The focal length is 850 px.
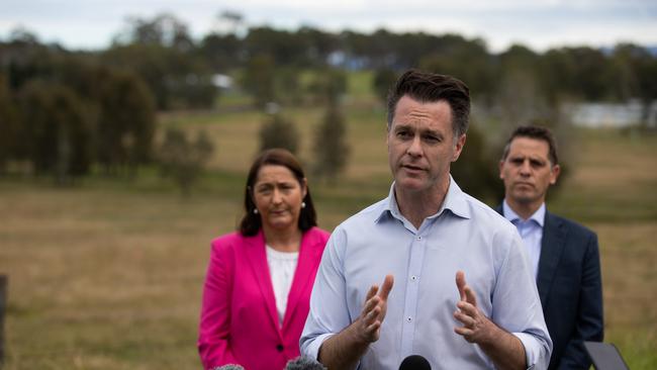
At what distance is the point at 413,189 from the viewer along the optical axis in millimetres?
3107

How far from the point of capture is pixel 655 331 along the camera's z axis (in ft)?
35.4

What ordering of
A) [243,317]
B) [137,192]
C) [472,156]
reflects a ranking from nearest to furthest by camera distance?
[243,317], [472,156], [137,192]

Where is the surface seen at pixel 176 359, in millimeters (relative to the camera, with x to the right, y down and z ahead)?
(-2245, 2573, 12508)

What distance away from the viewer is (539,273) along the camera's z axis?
5.05m

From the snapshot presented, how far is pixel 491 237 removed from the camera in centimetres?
310

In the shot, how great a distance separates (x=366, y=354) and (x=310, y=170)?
71.0 m

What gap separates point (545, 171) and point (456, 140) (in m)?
2.48

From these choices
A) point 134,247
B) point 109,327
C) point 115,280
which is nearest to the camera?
point 109,327

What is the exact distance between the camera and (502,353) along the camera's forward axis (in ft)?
9.68

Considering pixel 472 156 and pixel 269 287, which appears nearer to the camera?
pixel 269 287

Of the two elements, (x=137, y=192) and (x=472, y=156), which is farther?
(x=137, y=192)

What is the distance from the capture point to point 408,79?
3.15 m

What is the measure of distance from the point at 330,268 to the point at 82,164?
260ft

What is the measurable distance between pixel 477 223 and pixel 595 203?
56.4m

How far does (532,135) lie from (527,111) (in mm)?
65820

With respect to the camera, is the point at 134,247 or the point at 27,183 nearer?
the point at 134,247

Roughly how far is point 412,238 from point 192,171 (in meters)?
67.3

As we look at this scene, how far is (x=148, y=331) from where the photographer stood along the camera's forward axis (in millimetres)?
17844

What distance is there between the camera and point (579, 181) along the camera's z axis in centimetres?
6919

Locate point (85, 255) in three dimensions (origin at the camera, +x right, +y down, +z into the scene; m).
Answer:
(-10.08, 2.91, 35.16)

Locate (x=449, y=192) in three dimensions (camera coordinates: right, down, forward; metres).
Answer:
(0.46, 0.03, 3.21)

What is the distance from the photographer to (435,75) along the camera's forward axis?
3160 millimetres
